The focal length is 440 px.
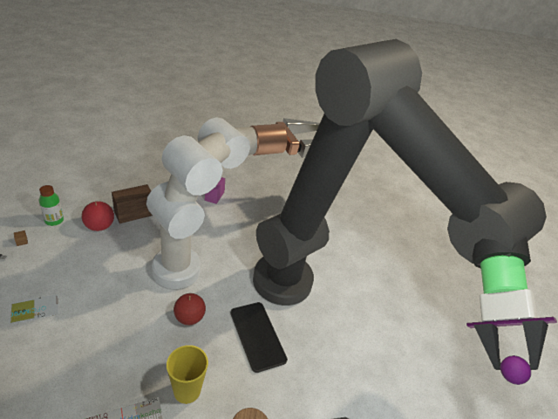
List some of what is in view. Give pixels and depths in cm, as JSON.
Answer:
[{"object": "cup", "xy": [187, 369], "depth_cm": 81.5}, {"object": "bottle", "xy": [51, 206], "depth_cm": 105.2}, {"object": "ball", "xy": [515, 370], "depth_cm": 61.2}, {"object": "block", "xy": [131, 203], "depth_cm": 110.5}]

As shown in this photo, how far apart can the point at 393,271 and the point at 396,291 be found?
6.8 cm

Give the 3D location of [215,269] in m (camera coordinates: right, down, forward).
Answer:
(-0.152, 0.144, 1.054)

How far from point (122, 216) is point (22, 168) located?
0.380 metres

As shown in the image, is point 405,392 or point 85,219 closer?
point 405,392

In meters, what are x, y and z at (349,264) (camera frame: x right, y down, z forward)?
(0.181, 0.143, 1.127)

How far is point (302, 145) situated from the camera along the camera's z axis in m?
1.043

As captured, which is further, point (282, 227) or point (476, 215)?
point (282, 227)

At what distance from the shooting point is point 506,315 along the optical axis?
0.653m

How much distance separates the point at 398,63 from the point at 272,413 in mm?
639

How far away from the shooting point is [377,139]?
165.9 centimetres

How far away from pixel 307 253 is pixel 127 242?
46.1 cm

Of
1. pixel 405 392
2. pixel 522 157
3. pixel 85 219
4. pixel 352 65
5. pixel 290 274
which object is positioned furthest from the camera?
pixel 522 157

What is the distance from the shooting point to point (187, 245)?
951 millimetres

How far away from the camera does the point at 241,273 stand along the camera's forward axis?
3.460 ft

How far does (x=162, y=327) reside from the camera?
91.2cm

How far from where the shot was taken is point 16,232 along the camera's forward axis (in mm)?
1024

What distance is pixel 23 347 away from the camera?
32.94 inches
